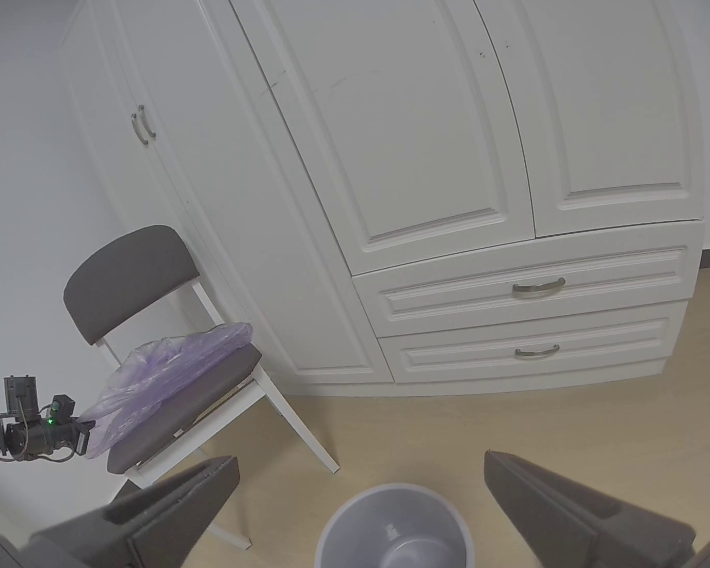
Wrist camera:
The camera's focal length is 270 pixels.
Prompt: From the camera's point of view, is the spot at pixel [403, 470] or the spot at pixel [562, 465] farther away? Answer in a sentence.
Response: Seen from the camera, of the spot at pixel [562, 465] and the spot at pixel [403, 470] the further one is the spot at pixel [403, 470].

Prompt: Tell which is farther away: the spot at pixel [316, 89] or the spot at pixel [451, 511]. Answer in a sentence.
Response: Of the spot at pixel [316, 89] and the spot at pixel [451, 511], the one farther from the camera is the spot at pixel [316, 89].

Prompt: Could you work out the distance between the spot at pixel [451, 511] and the spot at pixel [432, 116] (cm)? Answer in a sentence.
Response: The 3D distance between the spot at pixel [451, 511] and the spot at pixel [432, 116] comes to 62 centimetres.

Prompt: Measure the spot at pixel [403, 470] to the spot at pixel [562, 465], straight line. I need it in cm. Answer in a sentence.
Response: Taking depth into account, the spot at pixel [403, 470] and the spot at pixel [562, 465] are 39 centimetres apart.

Prompt: distance camera the spot at pixel [432, 116]
I need it in cm. Answer in a sentence.
Response: The camera's distance to the spot at pixel [432, 116] comes out to 42 centimetres.

